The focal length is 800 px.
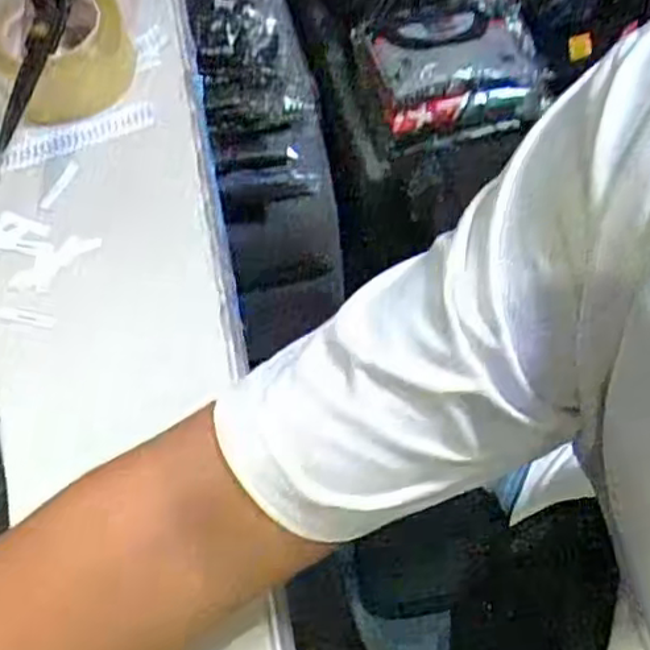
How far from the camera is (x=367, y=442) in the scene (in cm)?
30.5

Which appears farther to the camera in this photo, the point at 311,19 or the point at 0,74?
the point at 311,19

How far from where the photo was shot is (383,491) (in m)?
0.32

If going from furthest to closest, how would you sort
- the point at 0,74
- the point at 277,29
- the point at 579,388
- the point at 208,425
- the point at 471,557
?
the point at 277,29 → the point at 0,74 → the point at 471,557 → the point at 208,425 → the point at 579,388

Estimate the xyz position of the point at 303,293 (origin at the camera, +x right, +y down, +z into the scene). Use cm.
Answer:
(-3.0, -4.4, 113.3)

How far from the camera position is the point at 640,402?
0.28 meters

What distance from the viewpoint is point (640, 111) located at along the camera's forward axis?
0.26 meters

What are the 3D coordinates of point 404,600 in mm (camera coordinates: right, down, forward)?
(57, 197, 575)

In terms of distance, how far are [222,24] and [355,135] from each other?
0.24 m

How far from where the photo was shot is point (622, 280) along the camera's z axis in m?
0.26

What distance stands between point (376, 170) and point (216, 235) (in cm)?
58.2

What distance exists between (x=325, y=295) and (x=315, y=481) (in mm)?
843

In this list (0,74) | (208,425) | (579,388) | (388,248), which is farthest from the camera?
(388,248)

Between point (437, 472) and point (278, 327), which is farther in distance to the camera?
point (278, 327)

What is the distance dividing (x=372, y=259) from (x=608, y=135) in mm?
935

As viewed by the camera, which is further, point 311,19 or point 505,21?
point 311,19

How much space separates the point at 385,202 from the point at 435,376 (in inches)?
34.61

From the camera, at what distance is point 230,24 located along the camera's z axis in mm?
890

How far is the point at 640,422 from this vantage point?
0.927 feet

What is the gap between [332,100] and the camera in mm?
1005

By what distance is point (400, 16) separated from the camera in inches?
43.35

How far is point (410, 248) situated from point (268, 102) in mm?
390

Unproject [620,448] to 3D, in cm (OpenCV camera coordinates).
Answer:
(10.7, 4.5, 29.1)
